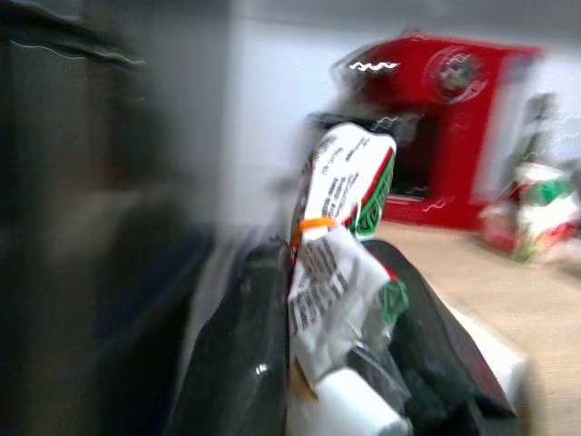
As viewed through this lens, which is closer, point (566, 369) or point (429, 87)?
point (566, 369)

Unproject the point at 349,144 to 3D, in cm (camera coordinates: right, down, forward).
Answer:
(1.6, -2.1, 10.4)

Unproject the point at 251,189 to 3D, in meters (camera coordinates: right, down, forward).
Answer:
(-0.086, -0.065, 0.774)

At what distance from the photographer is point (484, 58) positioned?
0.472 m

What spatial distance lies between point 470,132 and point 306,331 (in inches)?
19.98

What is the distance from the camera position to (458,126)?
49.1cm

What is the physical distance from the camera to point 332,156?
0.100 m

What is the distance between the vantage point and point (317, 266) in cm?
7.3

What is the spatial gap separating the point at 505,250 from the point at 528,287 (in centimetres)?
8.2

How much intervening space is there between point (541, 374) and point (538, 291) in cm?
14.4

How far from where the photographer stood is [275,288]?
0.068 metres

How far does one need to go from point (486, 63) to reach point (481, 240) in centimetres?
23.3

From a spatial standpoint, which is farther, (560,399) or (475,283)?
(475,283)

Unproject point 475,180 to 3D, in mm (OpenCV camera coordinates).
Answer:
(255, -56, 516)

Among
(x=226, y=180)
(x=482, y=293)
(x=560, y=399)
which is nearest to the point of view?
(x=560, y=399)

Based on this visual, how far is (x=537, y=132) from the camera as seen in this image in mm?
617

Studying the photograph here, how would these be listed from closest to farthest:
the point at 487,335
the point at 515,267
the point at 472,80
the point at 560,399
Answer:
the point at 560,399, the point at 487,335, the point at 515,267, the point at 472,80

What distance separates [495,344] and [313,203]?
18.8 cm

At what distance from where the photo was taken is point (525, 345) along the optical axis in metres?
0.220

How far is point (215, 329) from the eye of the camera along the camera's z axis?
64mm

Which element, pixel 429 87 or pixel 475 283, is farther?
pixel 429 87

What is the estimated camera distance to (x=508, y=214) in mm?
398

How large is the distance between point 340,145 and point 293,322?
0.054 m
